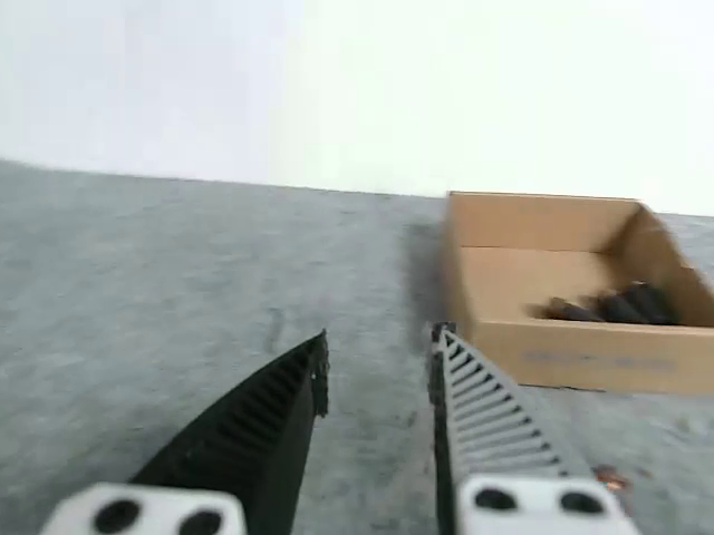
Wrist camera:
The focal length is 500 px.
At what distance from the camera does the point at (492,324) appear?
27.3 cm

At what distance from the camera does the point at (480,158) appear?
46.2 cm

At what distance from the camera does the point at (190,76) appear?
44.7 cm

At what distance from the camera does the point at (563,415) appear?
28.7 cm

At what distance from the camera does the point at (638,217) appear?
39.1 cm

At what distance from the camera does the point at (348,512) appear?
24.0 cm

